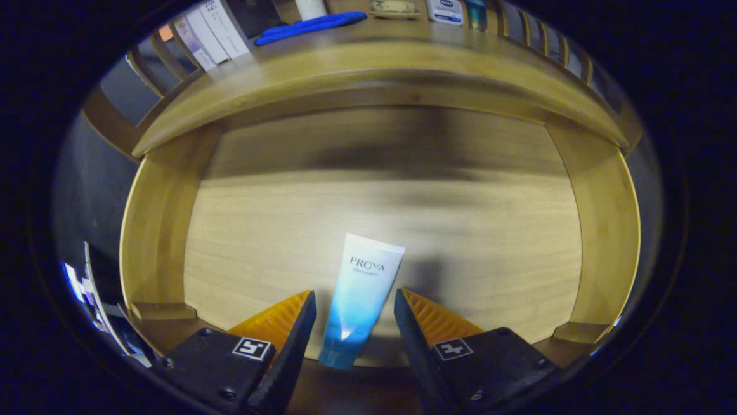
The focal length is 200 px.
the surface at (497, 261) camera distance: 15.0 centimetres
the surface at (386, 154) z-depth: 19.9 centimetres
the surface at (231, 135) depth value: 24.5 centimetres
measured depth of the surface at (259, 170): 21.1 centimetres
the surface at (323, 163) depth (from camera): 20.3 centimetres
the surface at (292, 196) distance from viewpoint: 19.4 centimetres
